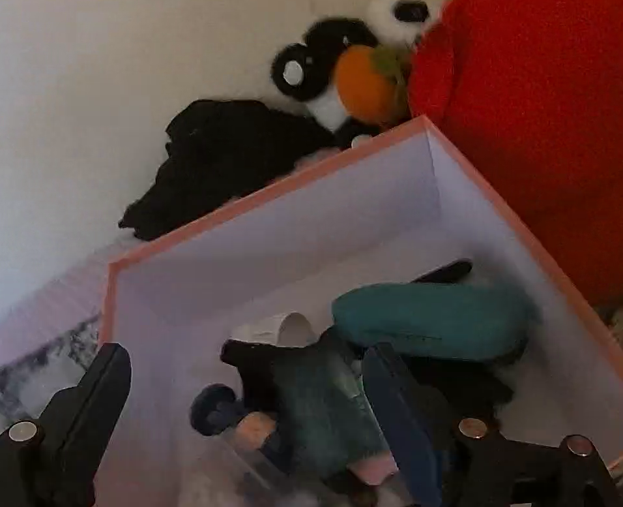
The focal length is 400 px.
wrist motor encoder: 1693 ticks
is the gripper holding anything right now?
it doesn't look like it's gripping anything, the jaws are open over the box.
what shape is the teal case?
long with rounded ends
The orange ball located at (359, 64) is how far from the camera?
471 mm
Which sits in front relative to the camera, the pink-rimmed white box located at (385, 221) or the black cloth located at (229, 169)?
the pink-rimmed white box
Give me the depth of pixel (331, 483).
251 mm
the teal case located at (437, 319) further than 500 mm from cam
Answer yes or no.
no
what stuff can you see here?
an open box of odds and ends, plush toys, black fabric, something big and red
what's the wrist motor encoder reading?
the wrist motor encoder reads 1693 ticks.
